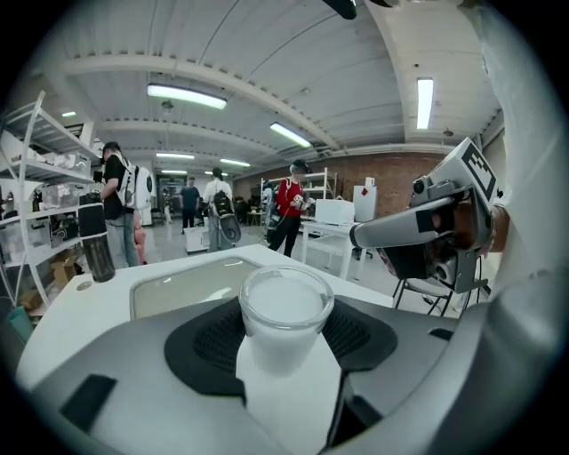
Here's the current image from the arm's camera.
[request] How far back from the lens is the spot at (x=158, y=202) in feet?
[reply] 15.3
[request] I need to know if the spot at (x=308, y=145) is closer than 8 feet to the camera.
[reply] no
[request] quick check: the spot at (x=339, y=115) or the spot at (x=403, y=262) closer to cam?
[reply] spot at (x=403, y=262)
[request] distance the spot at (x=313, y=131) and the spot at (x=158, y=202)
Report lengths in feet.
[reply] 21.7
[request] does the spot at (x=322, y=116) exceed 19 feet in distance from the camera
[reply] no
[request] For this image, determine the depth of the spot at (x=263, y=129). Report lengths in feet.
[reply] 10.2
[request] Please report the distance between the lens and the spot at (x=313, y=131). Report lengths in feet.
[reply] 9.0
